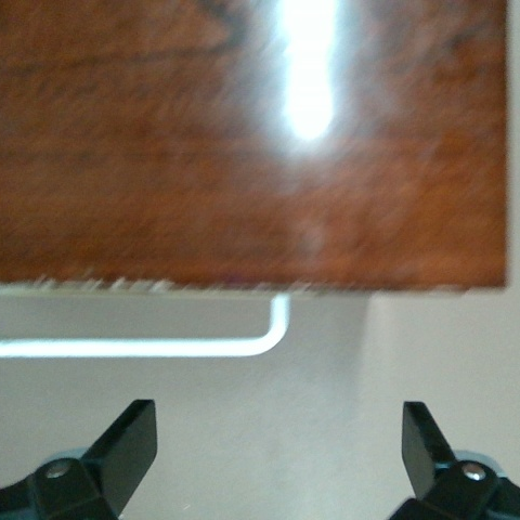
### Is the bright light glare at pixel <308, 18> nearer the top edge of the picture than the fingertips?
Yes.

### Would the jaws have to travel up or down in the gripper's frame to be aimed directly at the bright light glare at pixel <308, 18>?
Shift up.

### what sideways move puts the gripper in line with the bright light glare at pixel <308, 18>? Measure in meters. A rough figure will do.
0.01 meters to the right or so.

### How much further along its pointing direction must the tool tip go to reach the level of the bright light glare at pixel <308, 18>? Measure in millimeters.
Something like 15 millimeters.

